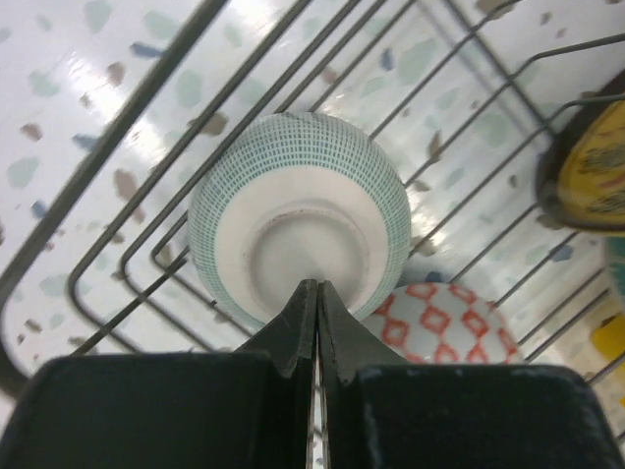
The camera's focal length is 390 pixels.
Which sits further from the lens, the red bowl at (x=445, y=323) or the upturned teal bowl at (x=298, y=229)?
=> the red bowl
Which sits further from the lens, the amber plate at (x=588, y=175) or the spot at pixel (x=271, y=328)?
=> the amber plate at (x=588, y=175)
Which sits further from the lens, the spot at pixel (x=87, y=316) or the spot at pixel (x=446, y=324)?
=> the spot at pixel (x=87, y=316)
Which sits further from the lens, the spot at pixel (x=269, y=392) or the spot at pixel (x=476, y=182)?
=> the spot at pixel (x=476, y=182)
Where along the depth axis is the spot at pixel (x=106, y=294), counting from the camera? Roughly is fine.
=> 0.23 m
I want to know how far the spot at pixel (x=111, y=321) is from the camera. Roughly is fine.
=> 0.24 m
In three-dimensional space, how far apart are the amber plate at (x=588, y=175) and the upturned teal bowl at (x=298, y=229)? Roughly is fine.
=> 0.13 m
